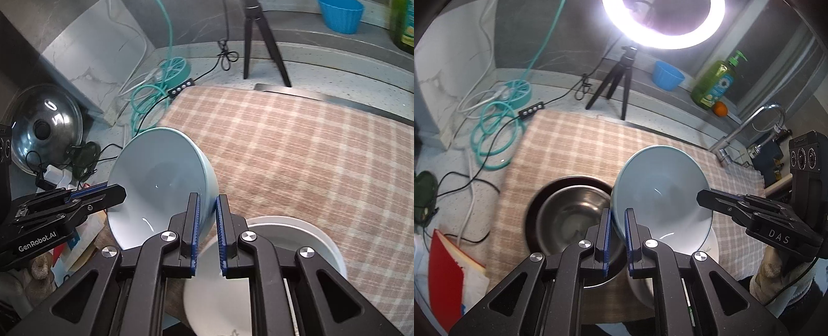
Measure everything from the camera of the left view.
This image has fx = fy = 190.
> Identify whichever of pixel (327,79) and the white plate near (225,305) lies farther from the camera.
Pixel (327,79).
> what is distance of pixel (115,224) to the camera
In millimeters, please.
Approximately 156 mm.
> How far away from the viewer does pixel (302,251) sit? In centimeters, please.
Approximately 6.8 cm.
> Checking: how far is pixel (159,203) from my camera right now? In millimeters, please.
Approximately 170 mm.
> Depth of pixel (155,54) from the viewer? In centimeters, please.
Approximately 56.0 cm.
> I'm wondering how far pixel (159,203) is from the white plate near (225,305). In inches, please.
Approximately 6.5 in.
